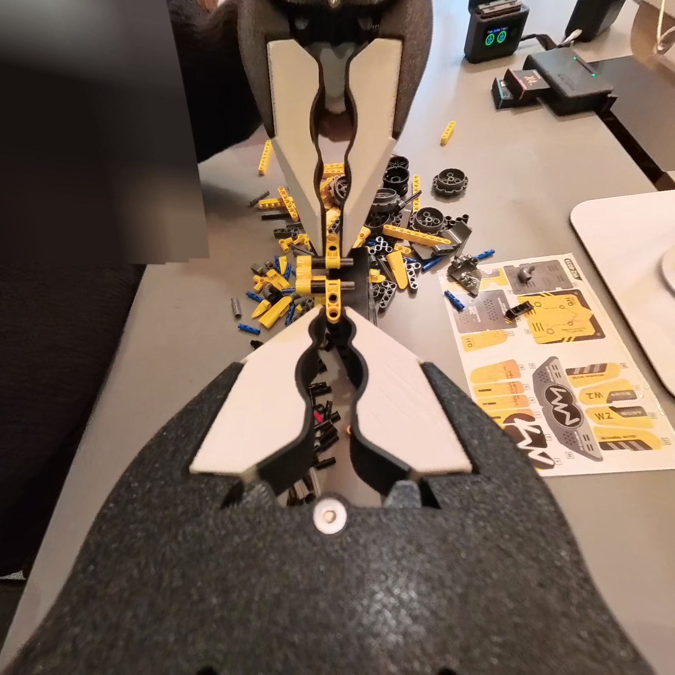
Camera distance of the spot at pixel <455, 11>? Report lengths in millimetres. 573 millimetres
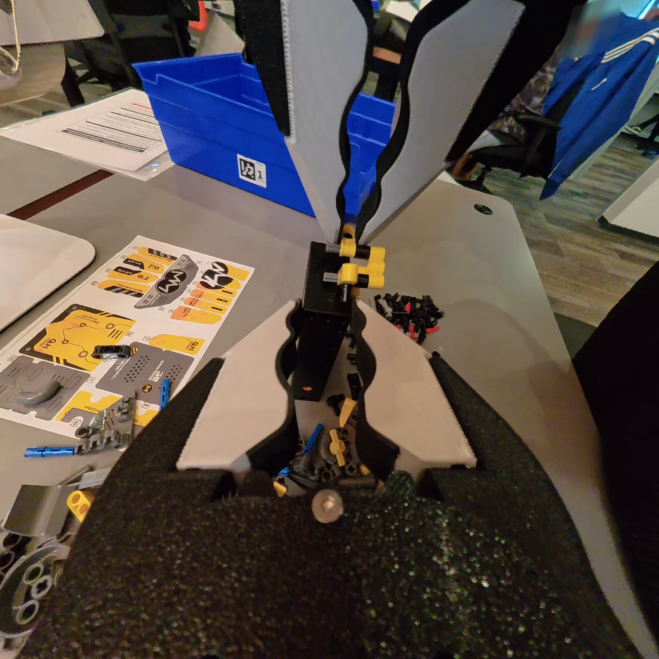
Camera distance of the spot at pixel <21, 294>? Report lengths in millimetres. 223 millimetres
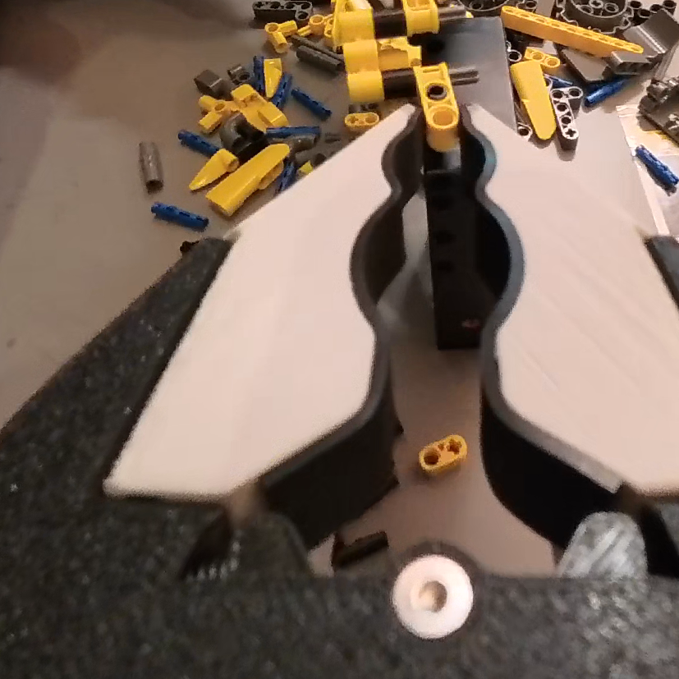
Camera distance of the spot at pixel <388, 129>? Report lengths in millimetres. 117 millimetres
